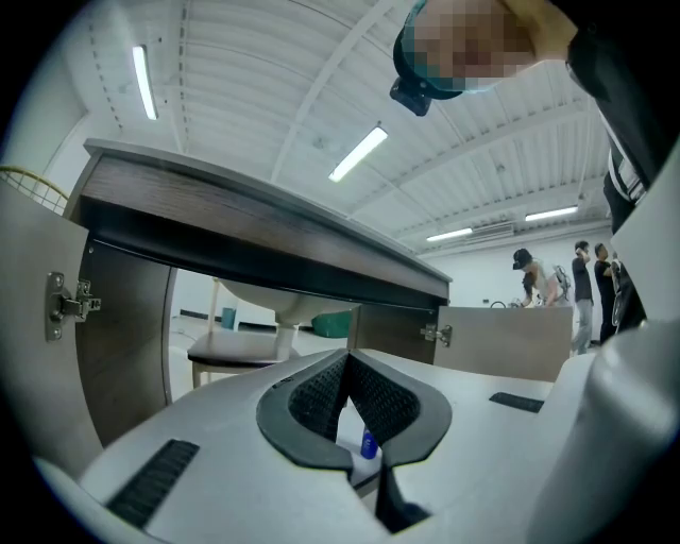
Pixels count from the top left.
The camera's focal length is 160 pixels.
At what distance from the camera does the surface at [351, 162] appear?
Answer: around 1.97m
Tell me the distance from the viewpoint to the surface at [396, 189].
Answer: around 2.53m
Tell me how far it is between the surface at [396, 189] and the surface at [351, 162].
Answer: around 1.00m
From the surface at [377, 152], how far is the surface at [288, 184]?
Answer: around 1.88m
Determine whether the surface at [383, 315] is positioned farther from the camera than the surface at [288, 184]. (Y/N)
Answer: N
